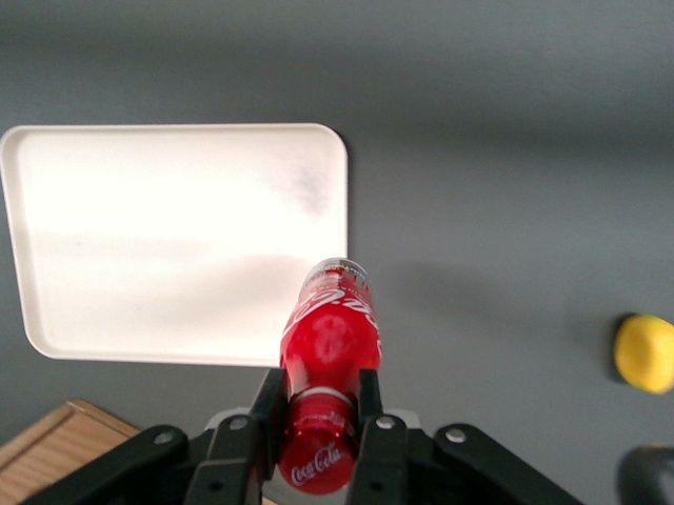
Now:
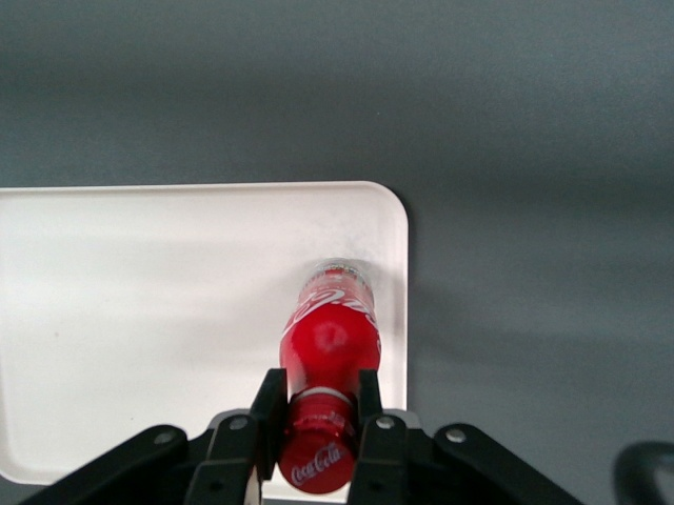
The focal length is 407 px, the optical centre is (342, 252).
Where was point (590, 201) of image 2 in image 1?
[480, 141]
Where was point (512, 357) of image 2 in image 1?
[423, 258]
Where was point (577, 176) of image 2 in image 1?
[471, 122]
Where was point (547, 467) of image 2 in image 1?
[448, 340]
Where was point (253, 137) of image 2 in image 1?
[231, 88]
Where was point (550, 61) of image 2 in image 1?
[452, 35]
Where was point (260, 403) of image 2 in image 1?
on the gripper
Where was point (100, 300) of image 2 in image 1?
[113, 215]
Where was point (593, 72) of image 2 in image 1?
[483, 44]
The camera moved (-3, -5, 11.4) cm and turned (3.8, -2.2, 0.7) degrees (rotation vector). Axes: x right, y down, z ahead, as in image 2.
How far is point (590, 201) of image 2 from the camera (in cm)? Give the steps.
Same point in image 1: (480, 141)
Lens distortion: small
Without the rotation = (480, 141) rotated by (-3.8, 2.2, -0.7) degrees = (494, 166)
Shift in x = 494 - 590 = -96 px
Pixels from centre = 494 - 342 = 152 px
Depth = (focal length * move right - pixels from centre * move ahead) / shift = (407 * (-3) - 152 * 11.4) / (-96) = (-1221 - 1732.8) / (-96) = -2953.8 / (-96) = 30.8 cm
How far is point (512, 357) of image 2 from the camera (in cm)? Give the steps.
Same point in image 1: (423, 258)
Lens distortion: small
Without the rotation = (423, 258) rotated by (-3.8, 2.2, -0.7) degrees = (440, 284)
Shift in y = 284 - 357 = -73 px
Pixels from centre = 284 - 252 = 32 px
Depth = (focal length * move down - pixels from centre * move ahead) / shift = (407 * (-5) - 32 * 11.4) / (-73) = (-2035 - 364.8) / (-73) = -2399.8 / (-73) = 32.9 cm
